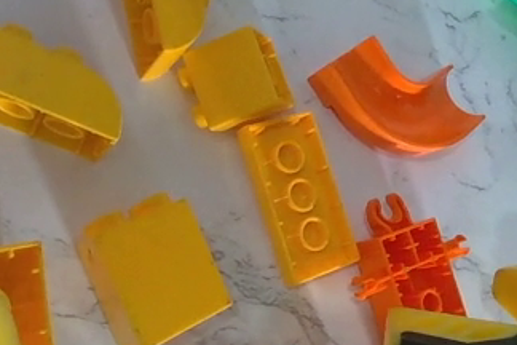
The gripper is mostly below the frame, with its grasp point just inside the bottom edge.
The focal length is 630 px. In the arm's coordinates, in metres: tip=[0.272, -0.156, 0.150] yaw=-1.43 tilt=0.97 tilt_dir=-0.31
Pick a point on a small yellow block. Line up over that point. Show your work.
Small yellow block: pixel (150, 265)
Spot straight below the gripper: (132, 333)
Offset right in the image ~ 0.003 m
Offset up in the image ~ 0.020 m
Image right, in the arm's axes = (cos(yaw), sin(yaw)) = (cos(-1.43), sin(-1.43)) = (0.140, -0.990)
Image up, in the arm's axes = (-sin(yaw), cos(yaw)) = (0.990, 0.140)
Move = offset right * image right + offset up * image up = 0.003 * (0.140, -0.990) + 0.020 * (0.990, 0.140) = (0.020, 0.000) m
Goal = tip + move = (0.272, -0.156) + (0.020, 0.000) = (0.292, -0.156) m
Distance to move = sqrt(0.020**2 + 0.000**2) = 0.02000 m
Already lined up (within 0.02 m)? 0.02000 >= 0.02, so no
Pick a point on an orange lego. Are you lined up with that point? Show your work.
Orange lego: pixel (401, 115)
Spot straight below the gripper: (132, 333)
Offset right in the image ~ 0.114 m
Offset up in the image ~ 0.096 m
Image right, in the arm's axes = (cos(yaw), sin(yaw)) = (cos(-1.43), sin(-1.43)) = (0.140, -0.990)
Image up, in the arm's axes = (-sin(yaw), cos(yaw)) = (0.990, 0.140)
Move = offset right * image right + offset up * image up = 0.114 * (0.140, -0.990) + 0.096 * (0.990, 0.140) = (0.111, -0.099) m
Goal = tip + move = (0.272, -0.156) + (0.111, -0.099) = (0.383, -0.255) m
Distance to move = sqrt(0.111**2 + (-0.099)**2) = 0.149 m
Lined up (within 0.02 m)? 0.149 >= 0.02, so no
